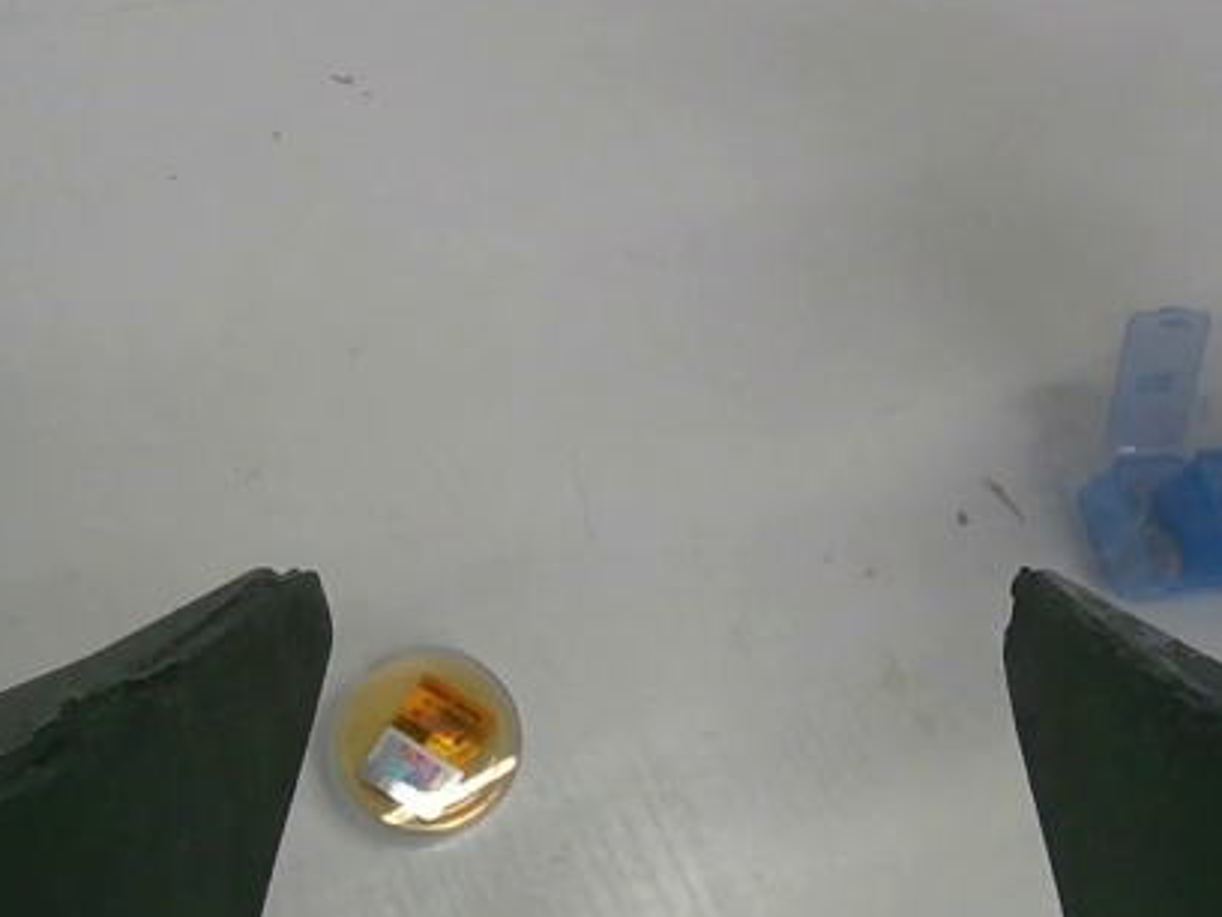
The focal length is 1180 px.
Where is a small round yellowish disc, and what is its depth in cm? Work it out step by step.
Pixel: (426, 726)
Endpoints: (336, 740), (519, 740)
Size in the image = 519 - 336 = 183 px
Actual size ≈ 3.7 cm
Depth = focal length * actual size / size in the image = 1180 * 3.7 / 183 = 23.9 cm
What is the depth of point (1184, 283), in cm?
39.2
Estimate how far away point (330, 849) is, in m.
0.237
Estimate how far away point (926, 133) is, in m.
0.385
